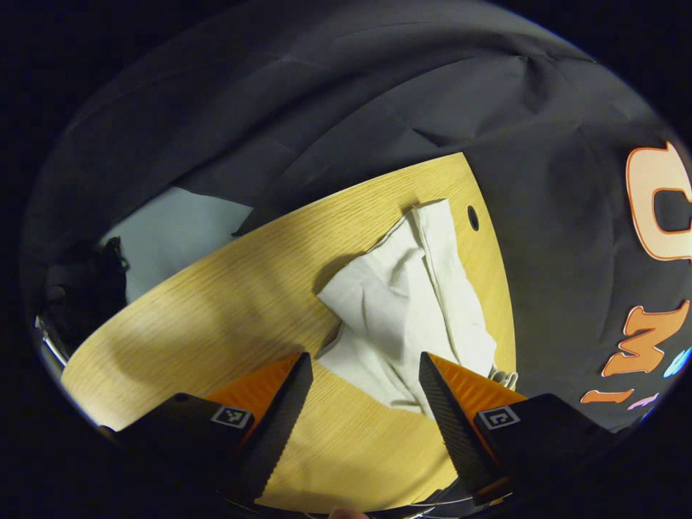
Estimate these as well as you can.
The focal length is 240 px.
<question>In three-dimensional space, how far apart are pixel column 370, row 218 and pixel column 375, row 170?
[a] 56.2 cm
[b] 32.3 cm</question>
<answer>b</answer>
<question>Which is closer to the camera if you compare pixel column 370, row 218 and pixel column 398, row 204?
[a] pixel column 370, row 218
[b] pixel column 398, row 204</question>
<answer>a</answer>
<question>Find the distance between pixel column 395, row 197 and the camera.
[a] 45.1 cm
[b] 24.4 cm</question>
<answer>b</answer>
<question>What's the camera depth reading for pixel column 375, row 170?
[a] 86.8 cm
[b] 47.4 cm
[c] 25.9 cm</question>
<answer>b</answer>
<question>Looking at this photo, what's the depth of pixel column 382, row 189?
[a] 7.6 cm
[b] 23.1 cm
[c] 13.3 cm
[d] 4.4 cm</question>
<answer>b</answer>
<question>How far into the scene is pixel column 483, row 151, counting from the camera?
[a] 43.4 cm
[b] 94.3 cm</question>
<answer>a</answer>
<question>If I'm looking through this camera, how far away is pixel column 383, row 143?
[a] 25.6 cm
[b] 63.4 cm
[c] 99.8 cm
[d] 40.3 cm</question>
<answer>d</answer>
